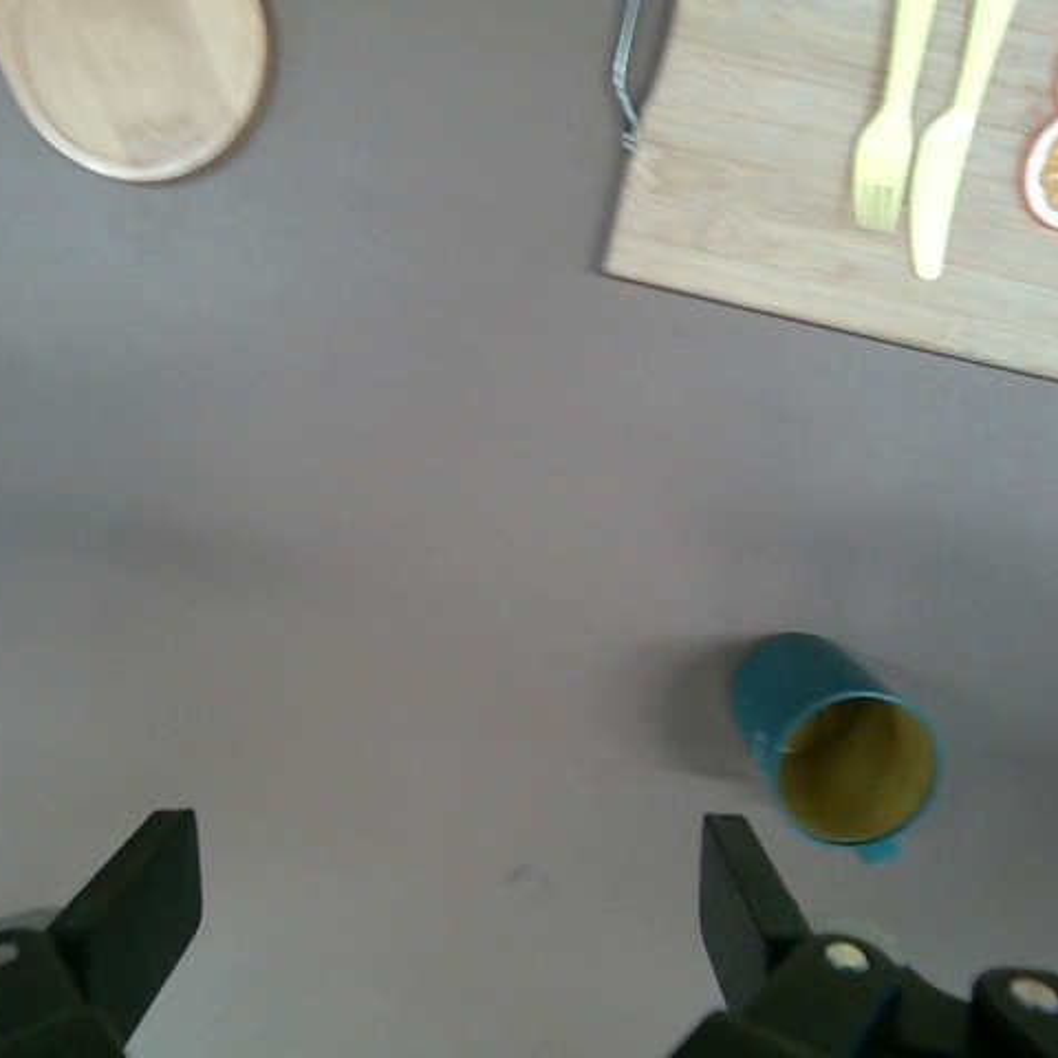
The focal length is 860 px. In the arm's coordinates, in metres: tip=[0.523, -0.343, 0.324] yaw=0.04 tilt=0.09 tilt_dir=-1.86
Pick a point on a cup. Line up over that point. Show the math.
Cup: pixel (884, 761)
Where the gripper would land: (501, 549)
Offset right in the image ≈ 0.200 m
Offset up in the image ≈ -0.105 m
Image right, in the arm's axes = (cos(yaw), sin(yaw)) = (cos(0.04), sin(0.04)) = (0.999, 0.040)
Image up, in the arm's axes = (-sin(yaw), cos(yaw)) = (-0.040, 0.999)
Move = offset right · image right + offset up · image up = 0.200 · (0.999, 0.040) + (-0.105) · (-0.040, 0.999) = (0.204, -0.097) m
Goal = tip + move = (0.523, -0.343) + (0.204, -0.097) = (0.727, -0.440) m
Length of the move = √(0.204² + (-0.097)²) = 0.226 m
Lined up to begin with (within 0.02 m)? 0.226 ≥ 0.02, so no
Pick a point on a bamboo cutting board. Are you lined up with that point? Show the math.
Bamboo cutting board: pixel (732, 214)
Where the gripper would land: (501, 549)
Offset right in the image ≈ 0.124 m
Offset up in the image ≈ 0.176 m
Image right, in the arm's axes = (cos(yaw), sin(yaw)) = (cos(0.04), sin(0.04)) = (0.999, 0.040)
Image up, in the arm's axes = (-sin(yaw), cos(yaw)) = (-0.040, 0.999)
Move = offset right · image right + offset up · image up = 0.124 · (0.999, 0.040) + 0.176 · (-0.040, 0.999) = (0.117, 0.181) m
Goal = tip + move = (0.523, -0.343) + (0.117, 0.181) = (0.640, -0.162) m
Length of the move = √(0.117² + 0.181²) = 0.216 m
Lined up (within 0.02 m)? 0.216 ≥ 0.02, so no
